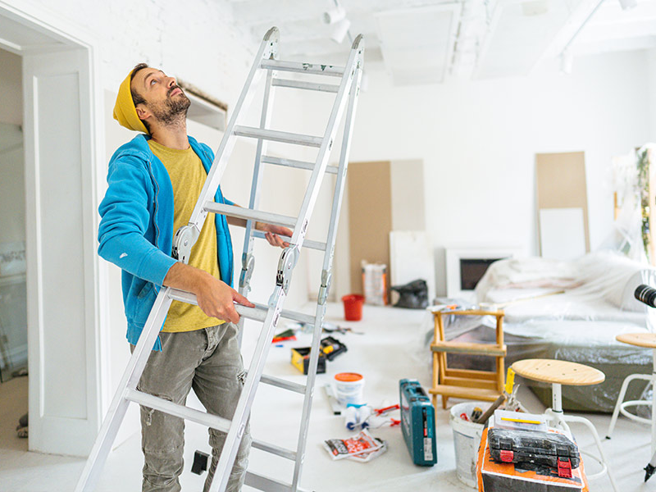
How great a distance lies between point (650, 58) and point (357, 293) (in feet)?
16.2

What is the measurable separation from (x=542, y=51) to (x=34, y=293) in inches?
207

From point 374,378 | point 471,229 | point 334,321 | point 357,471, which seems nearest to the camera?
point 357,471

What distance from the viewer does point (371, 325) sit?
18.8ft

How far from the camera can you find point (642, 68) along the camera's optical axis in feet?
21.5

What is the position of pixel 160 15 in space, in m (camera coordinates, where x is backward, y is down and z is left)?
(-3.40, -1.59, 1.16)

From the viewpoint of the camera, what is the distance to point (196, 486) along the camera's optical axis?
7.65 ft

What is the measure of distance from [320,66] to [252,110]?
3.58m

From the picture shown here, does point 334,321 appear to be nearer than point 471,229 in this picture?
Yes

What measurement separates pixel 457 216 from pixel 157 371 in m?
6.10

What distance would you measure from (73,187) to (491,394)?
8.75ft

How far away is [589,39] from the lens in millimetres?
5834

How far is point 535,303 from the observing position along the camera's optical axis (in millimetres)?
3947

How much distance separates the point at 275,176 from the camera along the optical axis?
589 cm

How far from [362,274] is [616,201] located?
10.9 ft

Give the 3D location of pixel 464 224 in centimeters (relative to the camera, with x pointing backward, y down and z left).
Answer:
(-703, -31, -193)

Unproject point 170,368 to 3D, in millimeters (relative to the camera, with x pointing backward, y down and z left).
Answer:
(-1490, 370, 476)

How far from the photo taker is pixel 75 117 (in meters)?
2.60

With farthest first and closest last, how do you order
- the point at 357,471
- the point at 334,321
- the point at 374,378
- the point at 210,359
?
1. the point at 334,321
2. the point at 374,378
3. the point at 357,471
4. the point at 210,359

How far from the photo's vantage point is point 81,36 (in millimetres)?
2515

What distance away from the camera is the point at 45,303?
2683 mm

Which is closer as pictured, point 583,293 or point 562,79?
point 583,293

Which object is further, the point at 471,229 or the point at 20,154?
the point at 471,229
